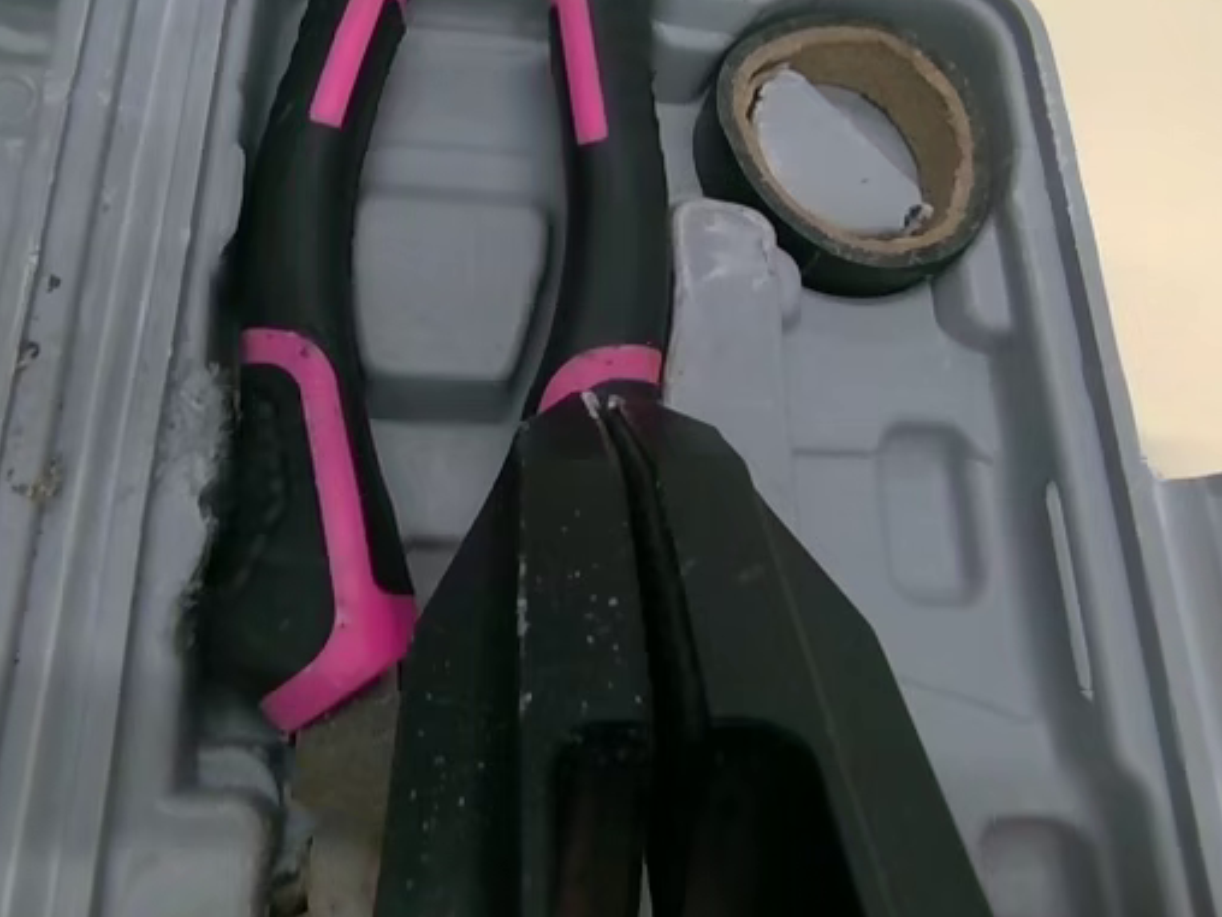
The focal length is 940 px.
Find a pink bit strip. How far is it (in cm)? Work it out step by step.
Pixel: (374, 622)
Endpoints: (321, 350), (340, 701)
Span in the image = sqrt((340 - 321)^2 + (701 - 350)^2) = 352 px
Physical span: about 3.8 cm
Depth = focal length * physical span / span in the image = 940 * 3.8 / 352 = 10.1 cm
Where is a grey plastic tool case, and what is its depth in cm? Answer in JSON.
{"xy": [10, 114], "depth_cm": 12.5}
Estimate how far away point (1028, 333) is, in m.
0.125
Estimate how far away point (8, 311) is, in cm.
9.9
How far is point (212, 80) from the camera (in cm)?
11.5
